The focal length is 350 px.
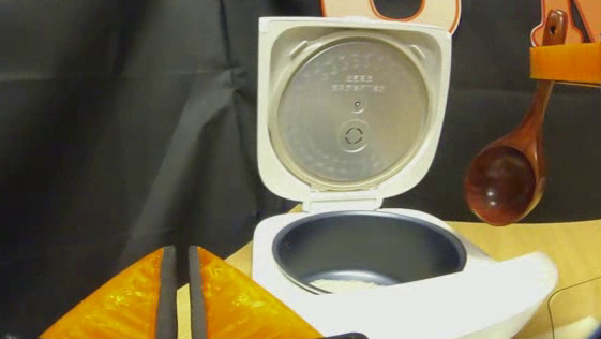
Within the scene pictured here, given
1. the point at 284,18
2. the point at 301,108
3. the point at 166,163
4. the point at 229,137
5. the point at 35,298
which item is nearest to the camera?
the point at 284,18

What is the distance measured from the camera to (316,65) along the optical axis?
372 mm

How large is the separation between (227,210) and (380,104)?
559 mm

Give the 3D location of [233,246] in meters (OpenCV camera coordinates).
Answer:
(-0.162, 0.229, 0.869)

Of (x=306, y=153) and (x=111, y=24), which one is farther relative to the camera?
(x=111, y=24)

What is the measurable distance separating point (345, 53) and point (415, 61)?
0.087 meters

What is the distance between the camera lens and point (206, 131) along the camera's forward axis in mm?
791

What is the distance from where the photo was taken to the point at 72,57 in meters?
0.496

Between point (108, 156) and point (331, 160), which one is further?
point (108, 156)

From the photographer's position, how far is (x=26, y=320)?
1.557 ft

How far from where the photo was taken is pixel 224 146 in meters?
0.824

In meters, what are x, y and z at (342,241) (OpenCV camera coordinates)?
(0.058, 0.104, 0.433)

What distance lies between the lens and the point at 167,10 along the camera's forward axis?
0.688 meters

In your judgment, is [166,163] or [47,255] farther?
[166,163]

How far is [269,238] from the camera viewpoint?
0.360 m

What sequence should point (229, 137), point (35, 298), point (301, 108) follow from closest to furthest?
1. point (301, 108)
2. point (35, 298)
3. point (229, 137)

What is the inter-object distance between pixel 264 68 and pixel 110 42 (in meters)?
0.435

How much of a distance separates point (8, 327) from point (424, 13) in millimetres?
1056

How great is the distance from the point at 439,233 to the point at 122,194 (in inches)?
23.42

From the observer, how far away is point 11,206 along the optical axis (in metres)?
0.433

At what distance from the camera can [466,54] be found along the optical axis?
550mm

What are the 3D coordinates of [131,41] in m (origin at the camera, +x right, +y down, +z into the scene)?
(-0.354, -0.310, 0.618)

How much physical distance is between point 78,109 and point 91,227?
27.5 centimetres
